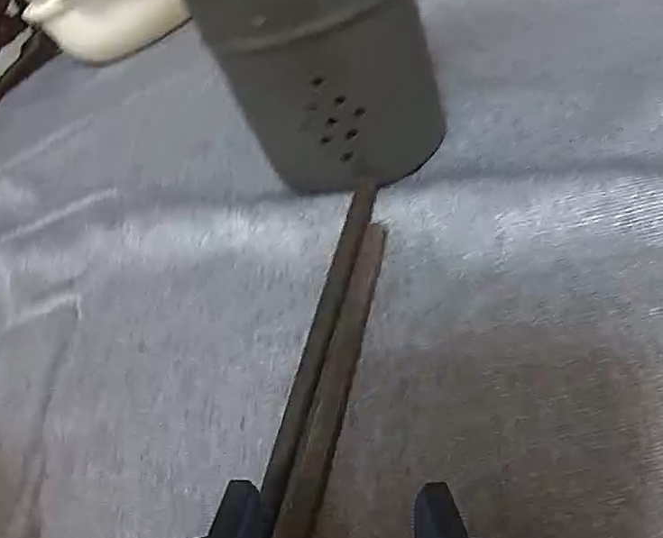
Estimate the distance from the camera to the spot at pixel [653, 434]. (Unit: cm) No need to be exact.

12 cm

If you stretched a string from the spot at pixel [225, 405] straight to the spot at pixel [315, 512], how long would it be? (Unit: cm) No need to be exact.

5 cm

distance from camera to the spot at pixel [462, 401]? (Unit: cm) No need to be exact.

14 cm

Determine whether the spot at pixel [144, 531] is positioned at a distance of less than 20 cm from the camera. Write 1 for yes and 0 for no.

1

What's the camera depth reading for the spot at pixel [342, 500]? (Unit: cm) No need to be exact.

14 cm

Could you estimate how much farther the spot at pixel [137, 279] is from the camera than the spot at pixel [315, 512]? (Unit: cm) No need to be exact.

9 cm

